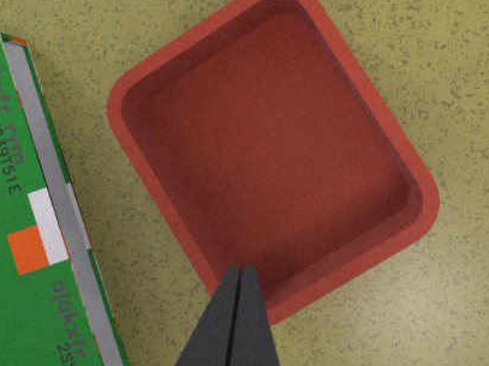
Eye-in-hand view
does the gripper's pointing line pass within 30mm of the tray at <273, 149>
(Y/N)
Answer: Y.
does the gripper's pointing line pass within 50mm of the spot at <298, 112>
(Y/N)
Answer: Y.
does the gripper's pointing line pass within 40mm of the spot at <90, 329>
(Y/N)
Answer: N.
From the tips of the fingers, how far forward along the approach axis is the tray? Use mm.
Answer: 60mm forward.
